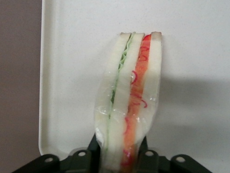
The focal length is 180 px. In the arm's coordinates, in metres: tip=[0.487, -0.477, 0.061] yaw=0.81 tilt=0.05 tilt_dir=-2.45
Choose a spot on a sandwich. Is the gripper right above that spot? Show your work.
Sandwich: at (129, 102)
Spot straight below the gripper: (121, 139)
Error right in the image ≈ 0.010 m
Error up in the image ≈ 0.041 m
Image right, in the arm's axes = (cos(yaw), sin(yaw)) = (cos(0.81), sin(0.81)) = (0.689, 0.724)
Image up, in the arm's axes = (-sin(yaw), cos(yaw)) = (-0.724, 0.689)
Move = error right · image right + error up · image up = 0.010 · (0.689, 0.724) + 0.041 · (-0.724, 0.689) = (-0.023, 0.035) m
Target = tip + move = (0.487, -0.477) + (-0.023, 0.035) = (0.464, -0.442) m
Distance to move = √((-0.023)² + 0.035²) = 0.042 m
Lined up (within 0.02 m)? 0.042 ≥ 0.02, so no
